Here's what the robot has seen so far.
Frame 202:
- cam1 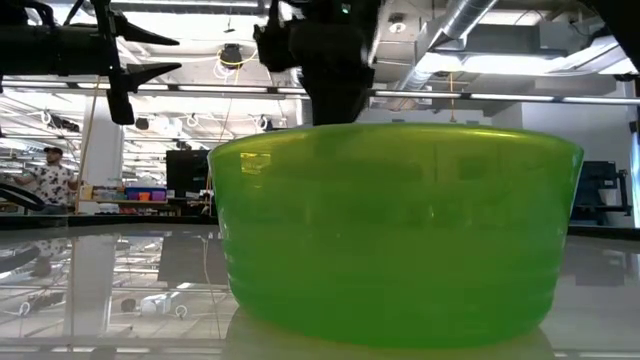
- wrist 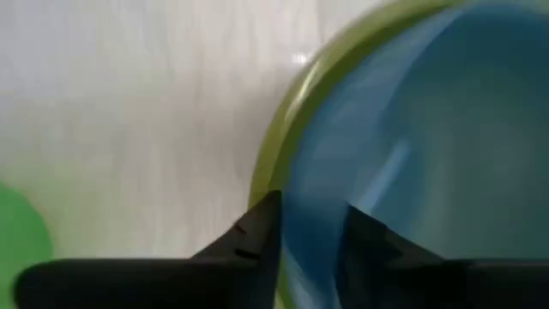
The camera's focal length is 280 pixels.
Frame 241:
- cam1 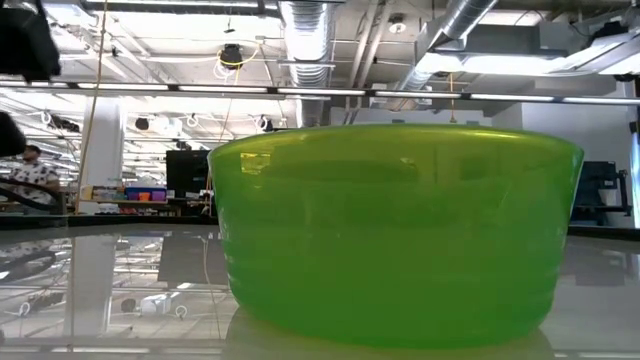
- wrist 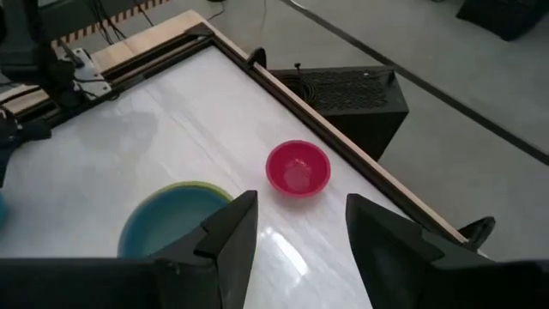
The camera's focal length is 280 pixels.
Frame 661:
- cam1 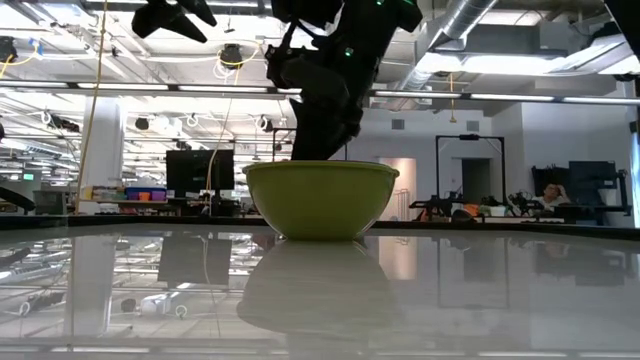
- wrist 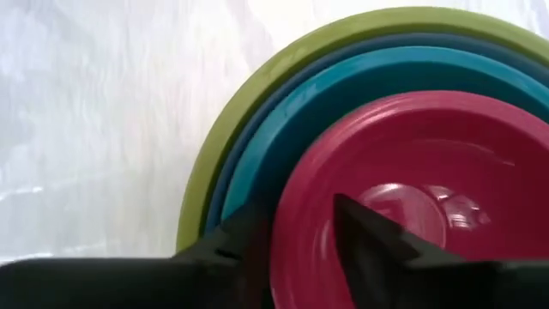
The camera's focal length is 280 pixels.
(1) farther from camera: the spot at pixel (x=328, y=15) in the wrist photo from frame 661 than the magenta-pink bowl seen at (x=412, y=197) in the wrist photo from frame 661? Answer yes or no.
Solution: yes
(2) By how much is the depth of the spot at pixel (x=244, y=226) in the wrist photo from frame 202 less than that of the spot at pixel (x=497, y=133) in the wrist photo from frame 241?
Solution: 156.4 centimeters
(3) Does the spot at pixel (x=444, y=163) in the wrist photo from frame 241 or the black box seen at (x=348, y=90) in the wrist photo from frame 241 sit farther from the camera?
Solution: the spot at pixel (x=444, y=163) in the wrist photo from frame 241
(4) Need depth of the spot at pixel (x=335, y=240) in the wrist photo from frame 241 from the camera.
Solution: 48.6 centimeters
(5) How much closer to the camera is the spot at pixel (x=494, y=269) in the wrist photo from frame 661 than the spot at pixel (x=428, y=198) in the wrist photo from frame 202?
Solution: 11.4 centimeters
